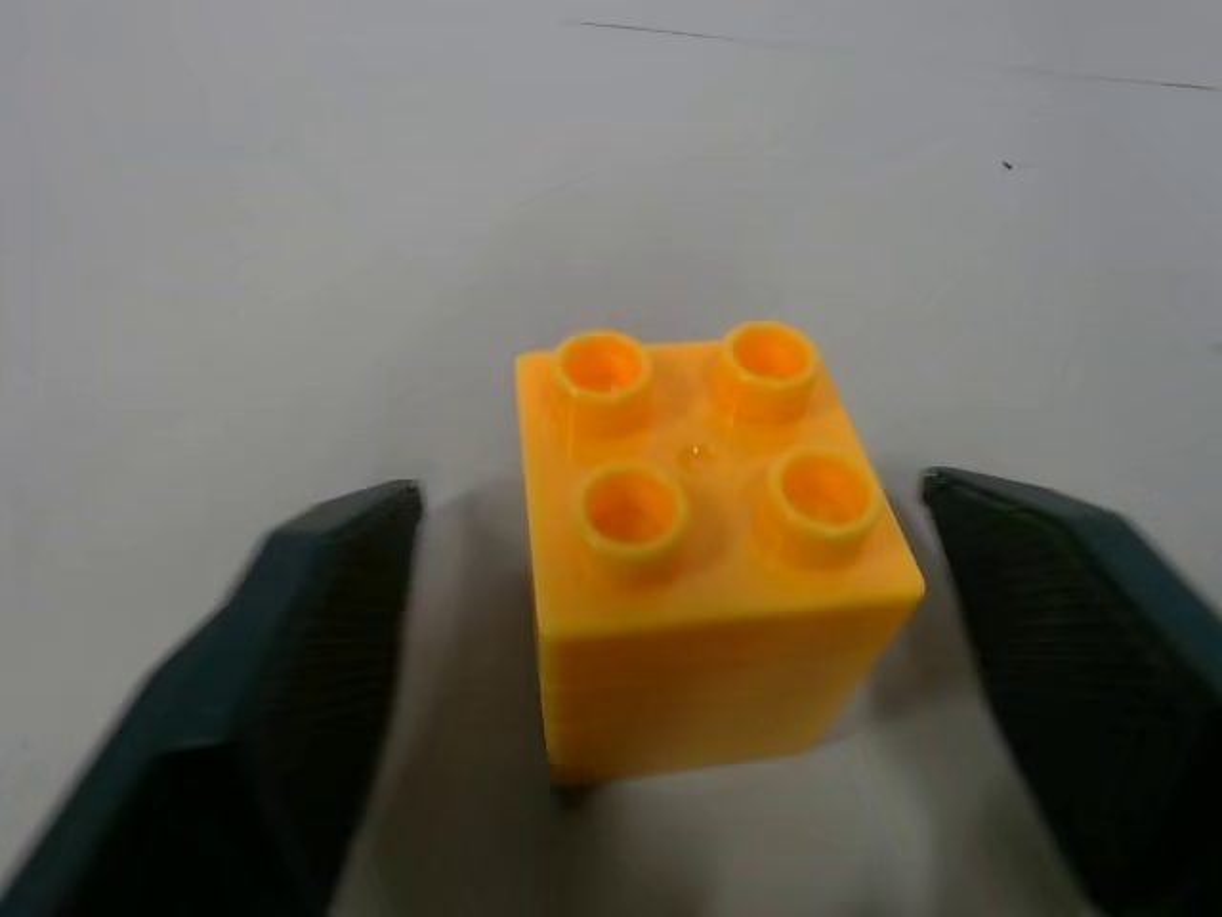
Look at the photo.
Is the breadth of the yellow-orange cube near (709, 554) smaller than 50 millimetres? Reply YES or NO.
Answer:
YES.
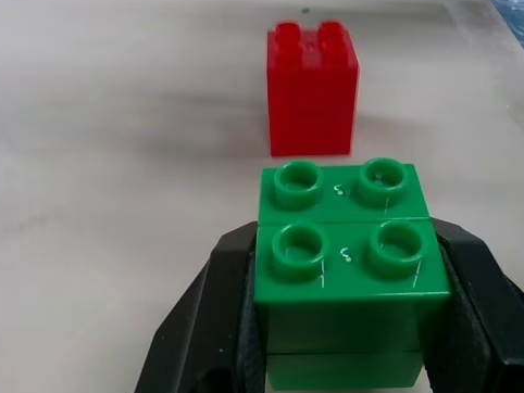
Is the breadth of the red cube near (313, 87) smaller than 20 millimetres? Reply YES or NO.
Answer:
NO.
